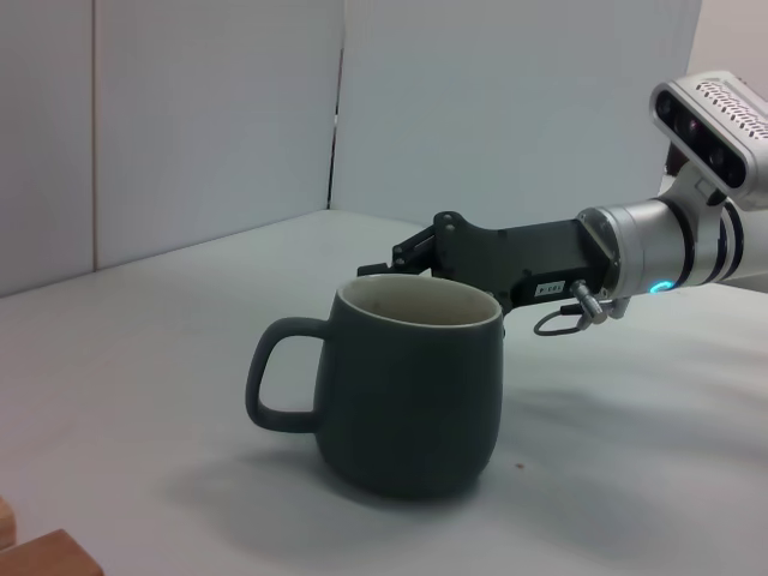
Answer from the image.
### What's the grasp width for the cup?
11.7 cm

### What's the range from the camera to the cup?
31.9 cm

